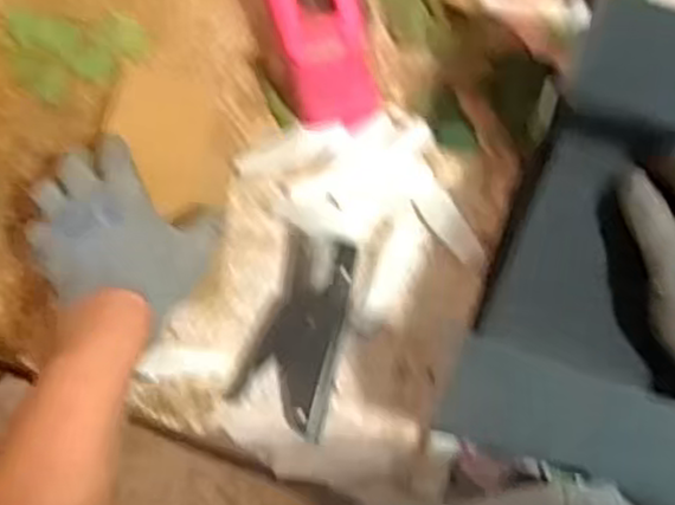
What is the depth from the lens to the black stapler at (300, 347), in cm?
66.5
